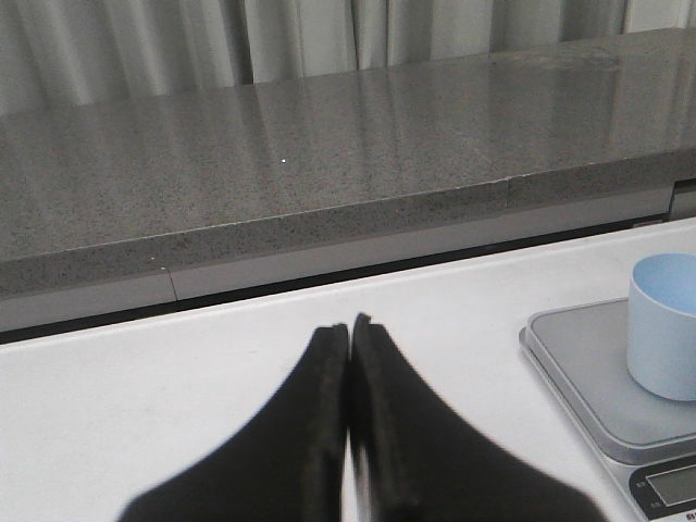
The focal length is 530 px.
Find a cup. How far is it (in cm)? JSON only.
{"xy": [660, 353], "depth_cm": 35.4}
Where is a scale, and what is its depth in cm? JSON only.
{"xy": [642, 434], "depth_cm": 35.2}
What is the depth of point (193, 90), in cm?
107.9
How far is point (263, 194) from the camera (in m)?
0.597
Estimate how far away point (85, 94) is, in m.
1.022
